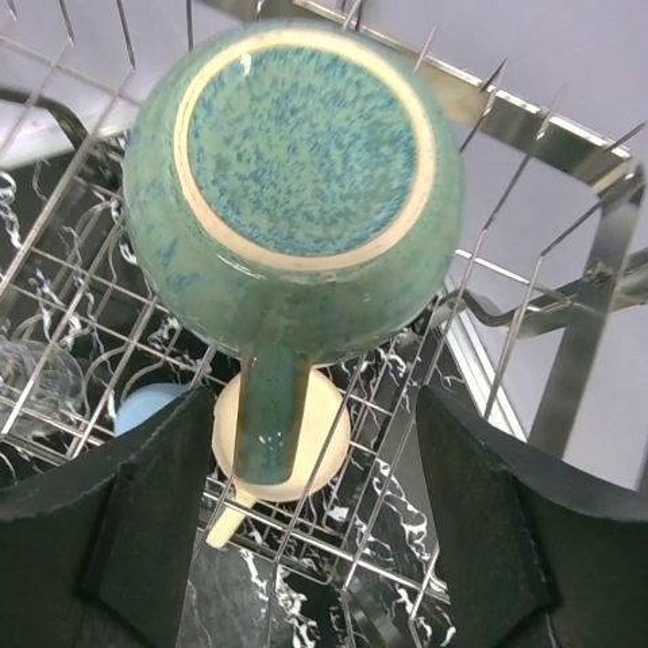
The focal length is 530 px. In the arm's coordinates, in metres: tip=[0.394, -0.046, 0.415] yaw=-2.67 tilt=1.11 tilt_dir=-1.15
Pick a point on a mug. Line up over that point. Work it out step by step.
Mug: pixel (294, 174)
Where the gripper would land: (313, 398)
Error right in the picture ≈ -0.007 m
Error up in the picture ≈ 0.055 m
Picture right, in the arm's axes = (cos(yaw), sin(yaw)) = (cos(-2.67), sin(-2.67)) = (-0.891, -0.454)
Picture up, in the arm's axes = (-sin(yaw), cos(yaw)) = (0.454, -0.891)
Move = error right × picture right + error up × picture up = -0.007 × (-0.891, -0.454) + 0.055 × (0.454, -0.891) = (0.031, -0.046) m
Goal = tip + move = (0.394, -0.046) + (0.031, -0.046) = (0.425, -0.092) m
Length of the move = √(0.031² + (-0.046)²) = 0.055 m
Lined up already (within 0.02 m)? 0.055 ≥ 0.02, so no
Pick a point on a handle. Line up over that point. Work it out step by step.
Handle: pixel (274, 381)
Where the gripper would land: (313, 398)
Error right in the picture ≈ -0.010 m
Error up in the picture ≈ 0.004 m
Picture right, in the arm's axes = (cos(yaw), sin(yaw)) = (cos(-2.67), sin(-2.67)) = (-0.891, -0.454)
Picture up, in the arm's axes = (-sin(yaw), cos(yaw)) = (0.454, -0.891)
Move = error right × picture right + error up × picture up = -0.010 × (-0.891, -0.454) + 0.004 × (0.454, -0.891) = (0.011, 0.001) m
Goal = tip + move = (0.394, -0.046) + (0.011, 0.001) = (0.405, -0.045) m
Length of the move = √(0.011² + 0.001²) = 0.011 m
Lined up already (within 0.02 m)? 0.011 < 0.02, so yes
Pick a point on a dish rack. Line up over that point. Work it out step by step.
Dish rack: pixel (618, 280)
Where the gripper would land: (313, 398)
Error right in the picture ≈ 0.122 m
Error up in the picture ≈ 0.050 m
Picture right, in the arm's axes = (cos(yaw), sin(yaw)) = (cos(-2.67), sin(-2.67)) = (-0.891, -0.454)
Picture up, in the arm's axes = (-sin(yaw), cos(yaw)) = (0.454, -0.891)
Move = error right × picture right + error up × picture up = 0.122 × (-0.891, -0.454) + 0.050 × (0.454, -0.891) = (-0.086, -0.100) m
Goal = tip + move = (0.394, -0.046) + (-0.086, -0.100) = (0.308, -0.146) m
Length of the move = √((-0.086)² + (-0.100)²) = 0.132 m
Lined up already (within 0.02 m)? 0.132 ≥ 0.02, so no
